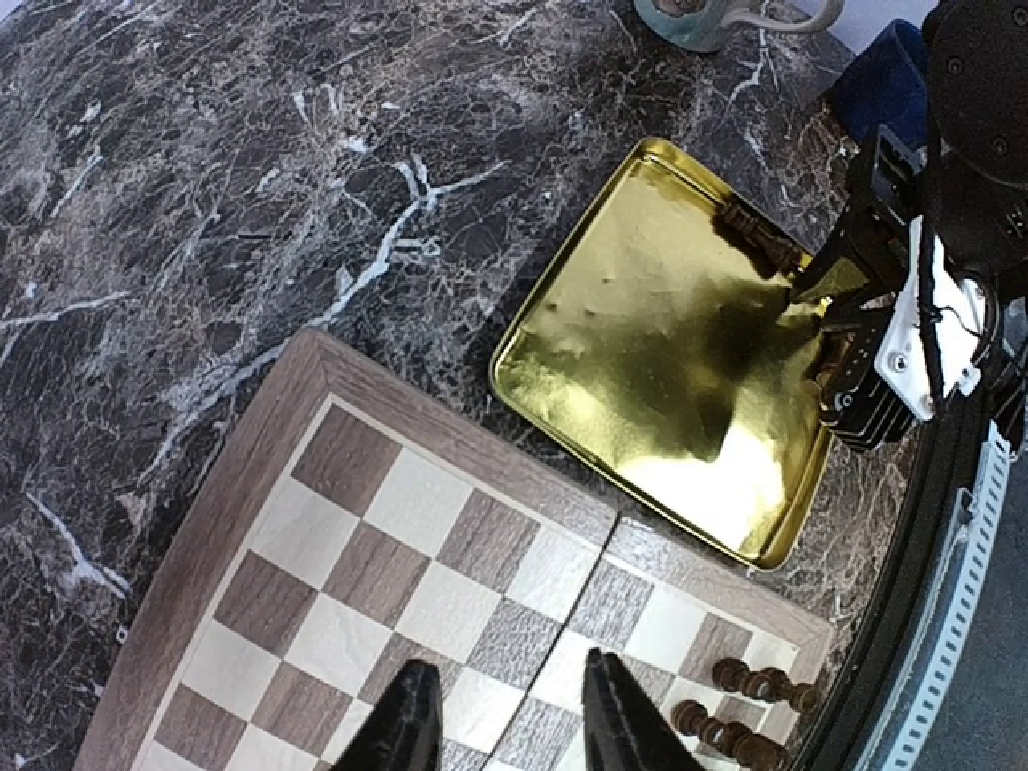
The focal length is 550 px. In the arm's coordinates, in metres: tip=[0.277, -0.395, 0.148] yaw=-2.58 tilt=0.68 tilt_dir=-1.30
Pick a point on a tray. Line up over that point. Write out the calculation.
Tray: pixel (659, 352)
Spot straight below the gripper: (449, 600)
Error right in the picture ≈ 0.104 m
Error up in the picture ≈ 0.105 m
Picture right, in the arm's axes = (cos(yaw), sin(yaw)) = (cos(-2.58), sin(-2.58)) = (-0.846, -0.533)
Picture up, in the arm's axes = (-sin(yaw), cos(yaw)) = (0.533, -0.846)
Move = error right × picture right + error up × picture up = 0.104 × (-0.846, -0.533) + 0.105 × (0.533, -0.846) = (-0.032, -0.144) m
New position = tip + move = (0.277, -0.395) + (-0.032, -0.144) = (0.245, -0.539) m
Length of the move = √((-0.032)² + (-0.144)²) = 0.148 m
Lined up already (within 0.02 m)? 0.148 ≥ 0.02, so no
